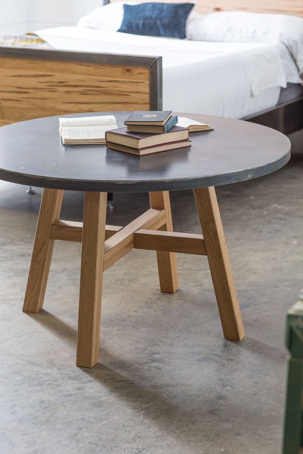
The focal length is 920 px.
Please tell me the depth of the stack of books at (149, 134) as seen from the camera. ~336 centimetres
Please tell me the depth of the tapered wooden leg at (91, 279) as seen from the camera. ~332 centimetres
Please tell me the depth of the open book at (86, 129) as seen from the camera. ~356 centimetres
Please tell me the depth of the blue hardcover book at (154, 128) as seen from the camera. ~335 centimetres
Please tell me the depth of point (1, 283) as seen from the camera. ~412 centimetres
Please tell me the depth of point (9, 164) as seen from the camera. ~321 centimetres
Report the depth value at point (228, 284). ~354 centimetres
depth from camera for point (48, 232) ~371 centimetres
